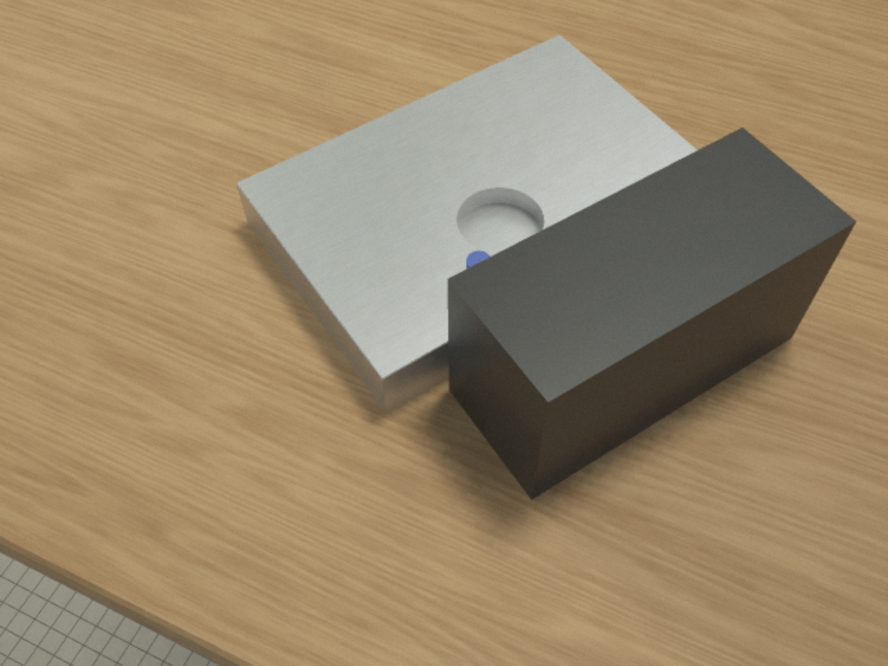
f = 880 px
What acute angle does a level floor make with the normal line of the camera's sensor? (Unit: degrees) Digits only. 56
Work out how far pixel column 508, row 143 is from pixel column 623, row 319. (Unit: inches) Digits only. 6
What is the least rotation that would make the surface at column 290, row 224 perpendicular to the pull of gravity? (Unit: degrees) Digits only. 0
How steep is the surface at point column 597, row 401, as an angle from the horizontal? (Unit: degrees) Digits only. 90
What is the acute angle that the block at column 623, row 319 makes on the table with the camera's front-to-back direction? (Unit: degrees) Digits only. 58
